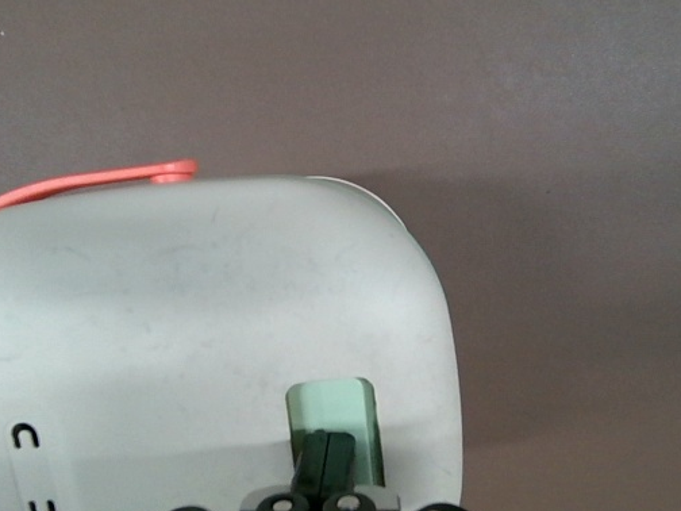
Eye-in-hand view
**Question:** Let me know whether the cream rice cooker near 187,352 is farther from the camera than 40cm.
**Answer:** Nope.

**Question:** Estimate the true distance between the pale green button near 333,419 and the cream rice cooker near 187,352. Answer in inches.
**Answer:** Around 1.8in.

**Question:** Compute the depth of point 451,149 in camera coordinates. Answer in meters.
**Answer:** Its depth is about 0.310m.

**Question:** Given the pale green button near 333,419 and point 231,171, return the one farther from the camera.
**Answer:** Point 231,171, I'd say.

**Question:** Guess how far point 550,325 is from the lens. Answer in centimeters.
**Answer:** Maybe 32.2cm.

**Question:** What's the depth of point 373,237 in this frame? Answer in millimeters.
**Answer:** Estimated at 156mm.

